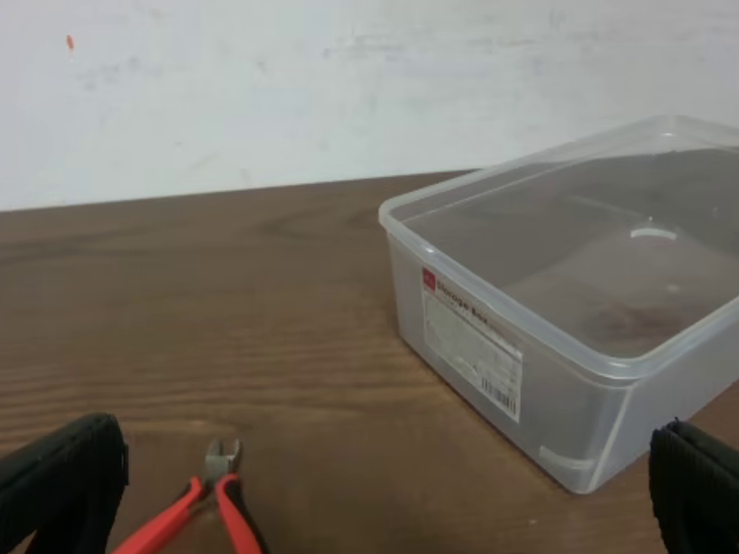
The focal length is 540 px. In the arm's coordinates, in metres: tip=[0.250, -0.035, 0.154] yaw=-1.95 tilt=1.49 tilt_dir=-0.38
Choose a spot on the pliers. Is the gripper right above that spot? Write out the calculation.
Pliers: pixel (221, 481)
Going straight down, the gripper lands: below the picture
Error right in the picture ≈ -0.089 m
Error up in the picture ≈ 0.111 m
Picture right, in the arm's axes = (cos(yaw), sin(yaw)) = (cos(-1.95), sin(-1.95)) = (-0.370, -0.929)
Picture up, in the arm's axes = (-sin(yaw), cos(yaw)) = (0.929, -0.370)
Move = error right · picture right + error up · picture up = -0.089 · (-0.370, -0.929) + 0.111 · (0.929, -0.370) = (0.136, 0.042) m
New position = tip + move = (0.250, -0.035) + (0.136, 0.042) = (0.386, 0.007) m
Distance to move = √(0.136² + 0.042²) = 0.142 m
Lined up (within 0.02 m)? 0.142 ≥ 0.02, so no
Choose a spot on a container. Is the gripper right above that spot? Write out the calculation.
Container: pixel (621, 262)
Going straight down, the gripper lands: below the picture
Error right in the picture ≈ 0.188 m
Error up in the picture ≈ 0.322 m
Picture right, in the arm's axes = (cos(yaw), sin(yaw)) = (cos(-1.95), sin(-1.95)) = (-0.370, -0.929)
Picture up, in the arm's axes = (-sin(yaw), cos(yaw)) = (0.929, -0.370)
Move = error right · picture right + error up · picture up = 0.188 · (-0.370, -0.929) + 0.322 · (0.929, -0.370) = (0.230, -0.294) m
New position = tip + move = (0.250, -0.035) + (0.230, -0.294) = (0.480, -0.329) m
Distance to move = √(0.230² + (-0.294)²) = 0.373 m
Lined up (within 0.02 m)? 0.373 ≥ 0.02, so no
